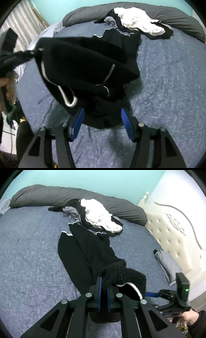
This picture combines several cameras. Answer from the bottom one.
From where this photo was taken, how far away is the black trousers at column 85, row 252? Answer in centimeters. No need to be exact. 35 centimeters
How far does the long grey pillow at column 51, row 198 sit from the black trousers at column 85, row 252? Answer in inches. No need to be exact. 26 inches
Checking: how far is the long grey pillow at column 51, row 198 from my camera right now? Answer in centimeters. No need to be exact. 49 centimeters
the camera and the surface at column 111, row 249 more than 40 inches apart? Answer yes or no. No
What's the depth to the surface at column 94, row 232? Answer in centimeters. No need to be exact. 52 centimeters
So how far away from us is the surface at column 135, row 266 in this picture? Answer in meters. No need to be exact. 0.46 meters
